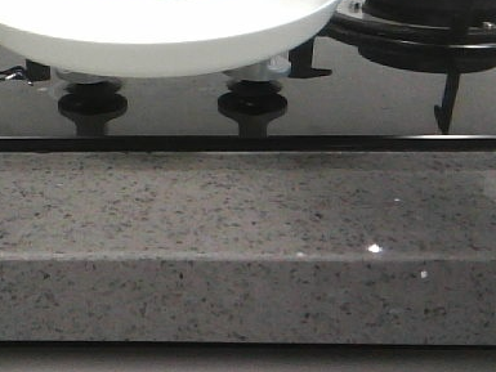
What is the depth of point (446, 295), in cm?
23.4
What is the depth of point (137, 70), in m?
0.236
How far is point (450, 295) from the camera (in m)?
0.234
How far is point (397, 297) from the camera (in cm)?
23.5
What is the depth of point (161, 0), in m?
0.306
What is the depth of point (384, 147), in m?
0.309
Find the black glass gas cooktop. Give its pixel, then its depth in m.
(357, 110), 0.486 m
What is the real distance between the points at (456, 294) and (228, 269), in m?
0.085
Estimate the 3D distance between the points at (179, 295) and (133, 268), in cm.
2.1
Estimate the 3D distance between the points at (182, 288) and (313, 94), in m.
0.307
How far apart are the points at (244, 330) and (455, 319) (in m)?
0.079
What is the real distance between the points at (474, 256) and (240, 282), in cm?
8.5
